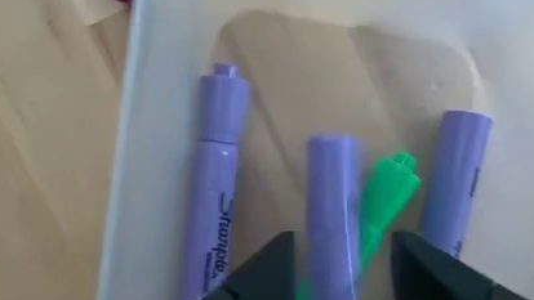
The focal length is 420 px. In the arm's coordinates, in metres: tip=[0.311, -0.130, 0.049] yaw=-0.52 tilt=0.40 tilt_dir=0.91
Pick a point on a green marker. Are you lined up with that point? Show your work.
Green marker: pixel (394, 183)
Going straight down, the gripper lands at: (326, 227)
Gap right in the image ≈ 0.021 m
Gap up in the image ≈ 0.017 m
Image right, in the arm's axes = (cos(yaw), sin(yaw)) = (cos(-0.52), sin(-0.52)) = (0.868, -0.497)
Image up, in the arm's axes = (-sin(yaw), cos(yaw)) = (0.497, 0.868)
Move = gap right × image right + gap up × image up = 0.021 × (0.868, -0.497) + 0.017 × (0.497, 0.868) = (0.027, 0.004) m
New position = tip + move = (0.311, -0.130) + (0.027, 0.004) = (0.338, -0.126) m
Length of the move = √(0.027² + 0.004²) = 0.027 m
Lined up (within 0.02 m)? 0.027 ≥ 0.02, so no
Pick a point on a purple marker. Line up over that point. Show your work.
Purple marker: pixel (225, 89)
Going straight down, the gripper lands at: (326, 227)
Gap right in the image ≈ -0.038 m
Gap up in the image ≈ 0.050 m
Image right, in the arm's axes = (cos(yaw), sin(yaw)) = (cos(-0.52), sin(-0.52)) = (0.868, -0.497)
Image up, in the arm's axes = (-sin(yaw), cos(yaw)) = (0.497, 0.868)
Move = gap right × image right + gap up × image up = -0.038 × (0.868, -0.497) + 0.050 × (0.497, 0.868) = (-0.008, 0.062) m
New position = tip + move = (0.311, -0.130) + (-0.008, 0.062) = (0.303, -0.068) m
Length of the move = √((-0.008)² + 0.062²) = 0.063 m
Lined up before moving (within 0.02 m)? 0.063 ≥ 0.02, so no
